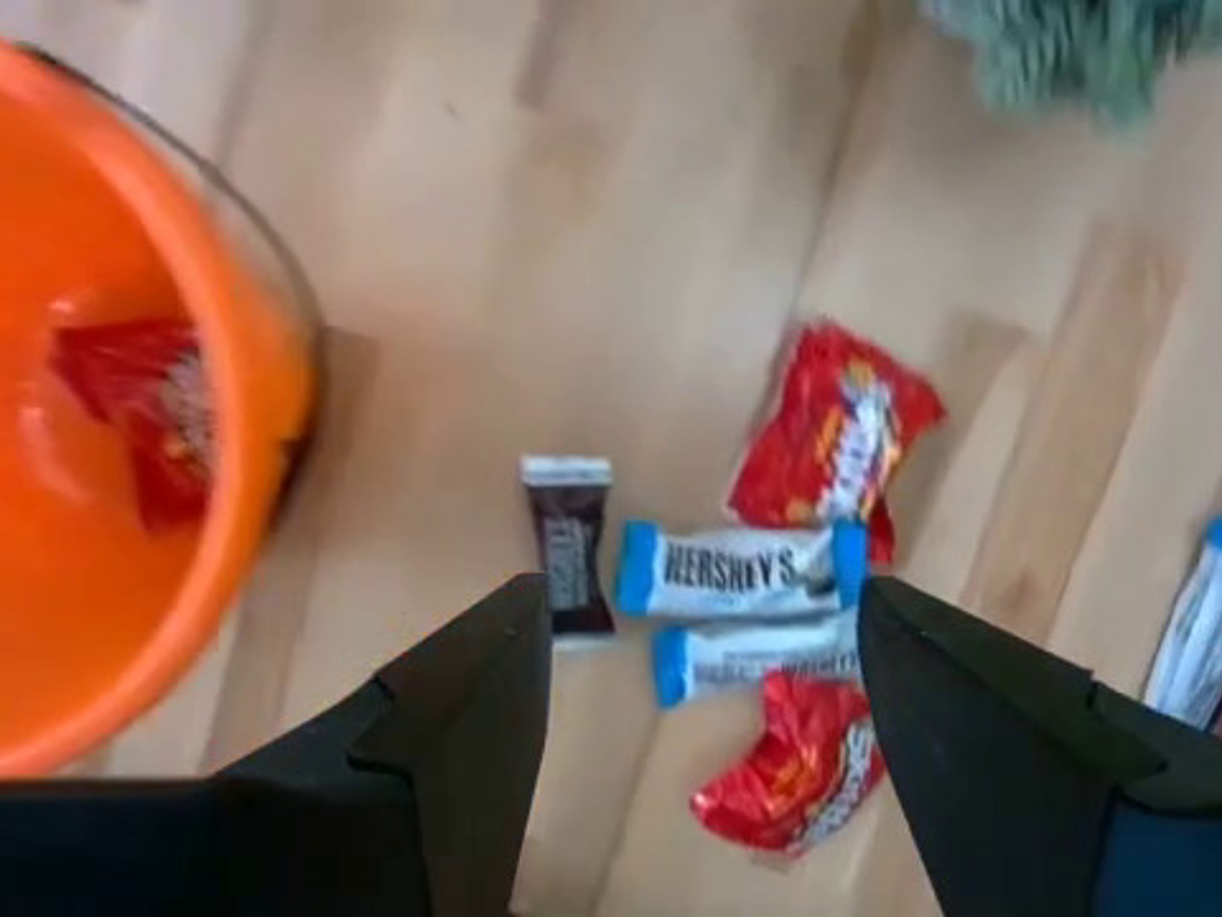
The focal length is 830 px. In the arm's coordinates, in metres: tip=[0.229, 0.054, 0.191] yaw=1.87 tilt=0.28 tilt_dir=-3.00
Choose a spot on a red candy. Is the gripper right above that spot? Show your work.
Red candy: pixel (787, 793)
Spot straight below the gripper: (639, 478)
Offset right in the picture ≈ 0.053 m
Offset up in the picture ≈ -0.116 m
Picture right, in the arm's axes = (cos(yaw), sin(yaw)) = (cos(1.87), sin(1.87)) = (-0.295, 0.956)
Picture up, in the arm's axes = (-sin(yaw), cos(yaw)) = (-0.956, -0.295)
Move = offset right · picture right + offset up · picture up = 0.053 · (-0.295, 0.956) + (-0.116) · (-0.956, -0.295) = (0.095, 0.085) m
Goal = tip + move = (0.229, 0.054) + (0.095, 0.085) = (0.324, 0.139) m
Length of the move = √(0.095² + 0.085²) = 0.127 m
Lined up (within 0.02 m)? 0.127 ≥ 0.02, so no
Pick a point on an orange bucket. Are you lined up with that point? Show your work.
Orange bucket: pixel (11, 615)
Spot straight below the gripper: (639, 478)
Offset right in the picture ≈ -0.189 m
Offset up in the picture ≈ -0.034 m
Picture right, in the arm's axes = (cos(yaw), sin(yaw)) = (cos(1.87), sin(1.87)) = (-0.295, 0.956)
Picture up, in the arm's axes = (-sin(yaw), cos(yaw)) = (-0.956, -0.295)
Move = offset right · picture right + offset up · picture up = -0.189 · (-0.295, 0.956) + (-0.034) · (-0.956, -0.295) = (0.088, -0.171) m
Goal = tip + move = (0.229, 0.054) + (0.088, -0.171) = (0.317, -0.117) m
Length of the move = √(0.088² + (-0.171)²) = 0.192 m
Lined up (within 0.02 m)? 0.192 ≥ 0.02, so no
